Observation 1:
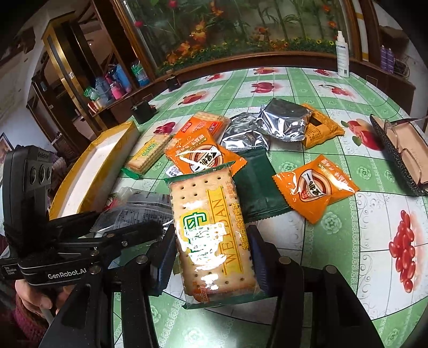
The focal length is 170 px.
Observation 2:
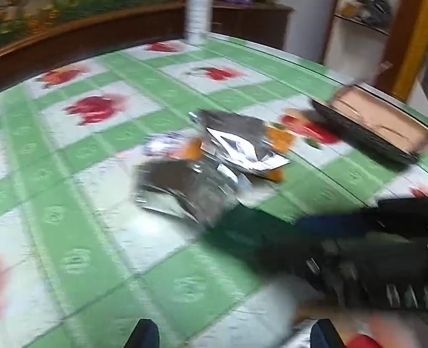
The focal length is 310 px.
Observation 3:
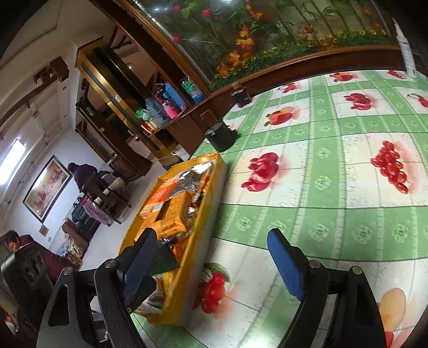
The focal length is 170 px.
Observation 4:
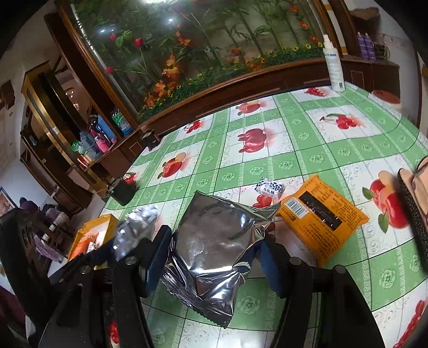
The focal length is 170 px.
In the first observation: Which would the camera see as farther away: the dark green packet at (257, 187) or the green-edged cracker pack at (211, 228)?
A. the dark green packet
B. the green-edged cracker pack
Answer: A. the dark green packet
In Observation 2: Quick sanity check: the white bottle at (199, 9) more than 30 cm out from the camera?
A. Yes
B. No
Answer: A. Yes
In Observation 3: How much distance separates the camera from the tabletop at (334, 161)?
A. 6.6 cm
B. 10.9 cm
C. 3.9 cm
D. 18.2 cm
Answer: D. 18.2 cm
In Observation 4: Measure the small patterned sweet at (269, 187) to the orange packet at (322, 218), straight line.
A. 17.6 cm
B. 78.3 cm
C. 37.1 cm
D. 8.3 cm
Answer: D. 8.3 cm
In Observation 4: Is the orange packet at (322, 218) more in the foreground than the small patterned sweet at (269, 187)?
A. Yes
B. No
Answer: A. Yes
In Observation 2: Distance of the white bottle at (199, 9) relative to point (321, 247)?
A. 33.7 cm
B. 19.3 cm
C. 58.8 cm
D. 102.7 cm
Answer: C. 58.8 cm
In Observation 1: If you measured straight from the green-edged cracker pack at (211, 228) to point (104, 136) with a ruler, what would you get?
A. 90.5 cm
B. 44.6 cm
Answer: B. 44.6 cm
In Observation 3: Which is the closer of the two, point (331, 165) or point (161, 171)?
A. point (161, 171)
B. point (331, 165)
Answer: B. point (331, 165)
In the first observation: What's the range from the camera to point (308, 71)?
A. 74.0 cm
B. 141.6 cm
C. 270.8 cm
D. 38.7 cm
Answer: D. 38.7 cm
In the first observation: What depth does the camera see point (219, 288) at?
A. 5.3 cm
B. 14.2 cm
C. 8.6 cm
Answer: C. 8.6 cm
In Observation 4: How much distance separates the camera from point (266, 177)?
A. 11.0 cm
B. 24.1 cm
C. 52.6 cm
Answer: B. 24.1 cm
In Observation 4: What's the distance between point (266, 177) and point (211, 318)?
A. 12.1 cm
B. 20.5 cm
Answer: B. 20.5 cm
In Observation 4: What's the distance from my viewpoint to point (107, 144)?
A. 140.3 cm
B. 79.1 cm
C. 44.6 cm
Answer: A. 140.3 cm
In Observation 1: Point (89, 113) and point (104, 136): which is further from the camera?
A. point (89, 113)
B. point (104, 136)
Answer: A. point (89, 113)
